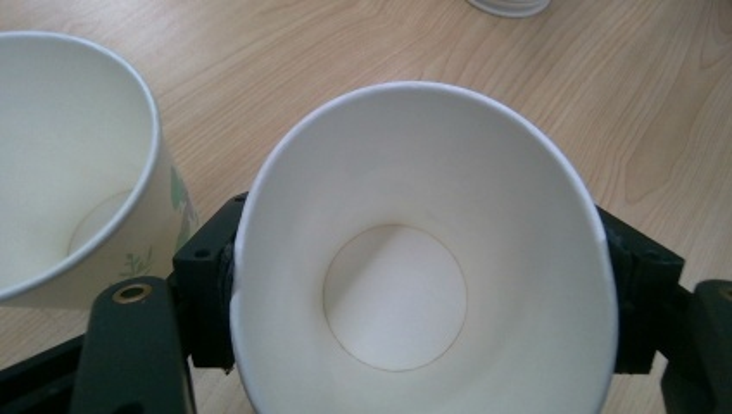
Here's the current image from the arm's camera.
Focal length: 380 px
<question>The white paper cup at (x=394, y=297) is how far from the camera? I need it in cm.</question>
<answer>12.7</answer>
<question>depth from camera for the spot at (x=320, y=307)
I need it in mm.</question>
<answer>122</answer>
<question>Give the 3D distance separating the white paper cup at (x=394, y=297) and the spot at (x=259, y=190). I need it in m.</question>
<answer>0.069</answer>
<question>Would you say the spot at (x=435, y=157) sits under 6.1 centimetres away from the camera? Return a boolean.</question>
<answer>False</answer>
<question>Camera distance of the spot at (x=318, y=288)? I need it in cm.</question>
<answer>12.2</answer>
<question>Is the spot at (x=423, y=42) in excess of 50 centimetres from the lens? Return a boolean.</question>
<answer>False</answer>
